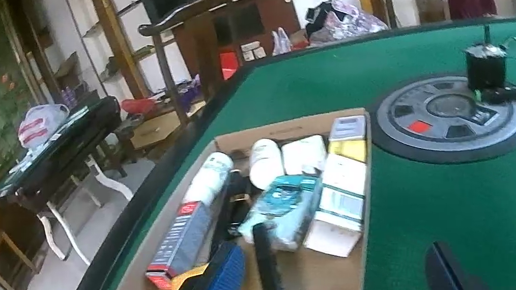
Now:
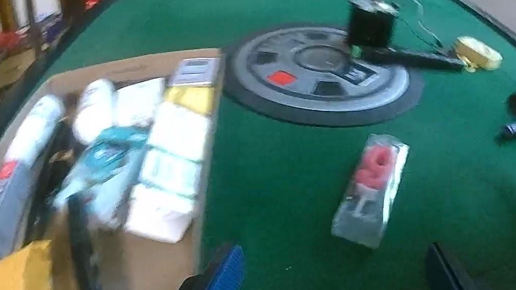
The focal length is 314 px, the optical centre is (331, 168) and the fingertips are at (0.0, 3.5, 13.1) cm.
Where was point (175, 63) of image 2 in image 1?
[329, 123]
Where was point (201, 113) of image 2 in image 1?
[359, 160]
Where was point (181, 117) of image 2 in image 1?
[344, 164]
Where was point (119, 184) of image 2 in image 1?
[296, 216]
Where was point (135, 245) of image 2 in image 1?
[312, 260]
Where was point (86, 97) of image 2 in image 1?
[257, 153]
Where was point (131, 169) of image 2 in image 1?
[305, 205]
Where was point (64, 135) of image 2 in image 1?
[238, 182]
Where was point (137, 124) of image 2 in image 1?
[306, 172]
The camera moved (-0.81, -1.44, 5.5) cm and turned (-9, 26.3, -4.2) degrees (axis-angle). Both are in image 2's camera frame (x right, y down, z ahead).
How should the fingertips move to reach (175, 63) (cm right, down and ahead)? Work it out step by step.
In image 1: (329, 123)
Lens distortion: too large to triangulate
Depth ≈ 24.0 cm
Right of the camera ≈ -13.7 cm
Down from the camera ≈ -9.2 cm
From the fingertips = (right, down, depth) - fingertips = (-13.7, -9.2, 24.0) - (0.0, 3.5, 13.1) = (-13.7, -12.7, 10.9) cm
Between the fingers? no
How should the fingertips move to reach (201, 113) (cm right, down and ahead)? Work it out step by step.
In image 1: (359, 160)
Lens distortion: too large to triangulate
Depth ≈ 19.2 cm
Right of the camera ≈ -8.5 cm
Down from the camera ≈ -3.6 cm
From the fingertips = (right, down, depth) - fingertips = (-8.5, -3.6, 19.2) - (0.0, 3.5, 13.1) = (-8.5, -7.1, 6.1) cm
Between the fingers? no
